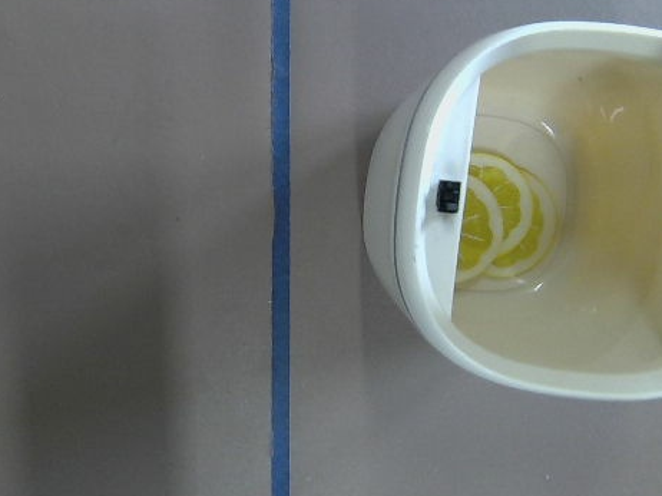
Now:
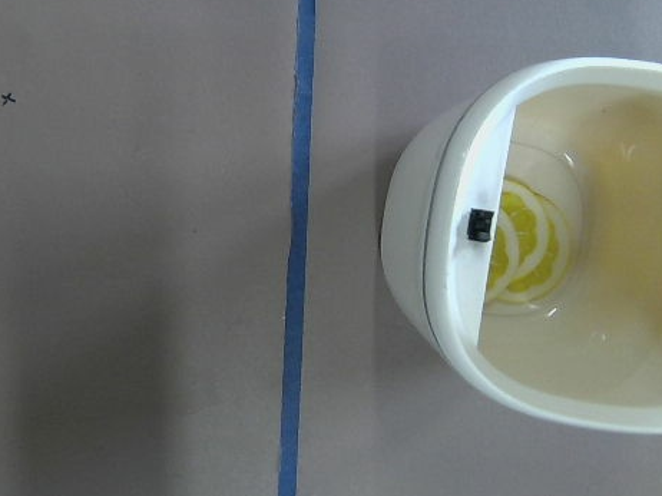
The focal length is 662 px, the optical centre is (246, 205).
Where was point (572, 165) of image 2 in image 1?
[554, 136]
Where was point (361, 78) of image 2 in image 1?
[338, 58]
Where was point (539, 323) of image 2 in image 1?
[525, 297]
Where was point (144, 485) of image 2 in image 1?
[138, 474]
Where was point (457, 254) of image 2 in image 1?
[427, 227]
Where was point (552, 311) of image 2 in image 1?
[539, 285]
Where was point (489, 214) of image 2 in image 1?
[457, 184]
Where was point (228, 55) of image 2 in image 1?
[203, 41]
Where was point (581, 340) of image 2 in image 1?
[568, 312]
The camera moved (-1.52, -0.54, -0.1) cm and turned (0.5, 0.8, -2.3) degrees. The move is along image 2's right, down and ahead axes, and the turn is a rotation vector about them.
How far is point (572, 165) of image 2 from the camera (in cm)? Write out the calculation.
In image 1: (554, 136)
Lens distortion: small
Corrected for the turn = (554, 136) rotated by (-0.5, -0.8, 2.3) degrees = (545, 154)
Parallax in x = 545 - 572 = -27 px
Pixels from centre = 545 - 246 = 299 px
Depth = (focal length * move right - pixels from centre * move ahead) / parallax = (662 * (-1.52) - 299 * (-0.1)) / (-27) = (-1006.24 - (-29.9)) / (-27) = -976.34 / (-27) = 36.2 cm
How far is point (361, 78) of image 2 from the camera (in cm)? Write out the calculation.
In image 1: (338, 58)
Lens distortion: small
Corrected for the turn = (338, 58) rotated by (-0.5, -0.8, 2.3) degrees = (334, 68)
Parallax in x = 334 - 361 = -27 px
Pixels from centre = 334 - 246 = 88 px
Depth = (focal length * move right - pixels from centre * move ahead) / parallax = (662 * (-1.52) - 88 * (-0.1)) / (-27) = (-1006.24 - (-8.8)) / (-27) = -997.44 / (-27) = 36.9 cm
